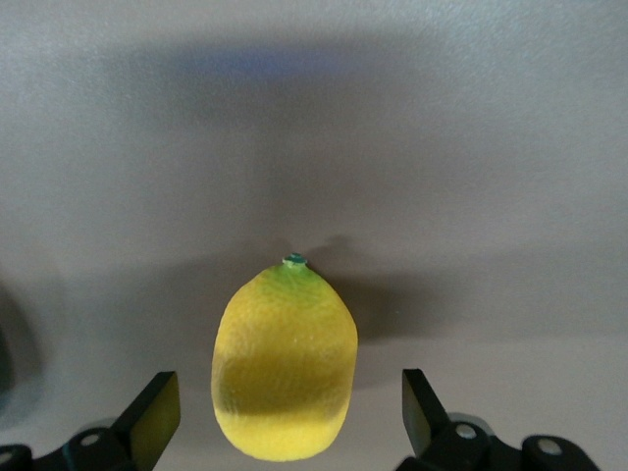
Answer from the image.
Give the vertical distance between the gripper's pointing direction and the lemon at (285, 368) in the hand-mounted camera view. Tell me briefly.
=> Target offset 11 millimetres up.
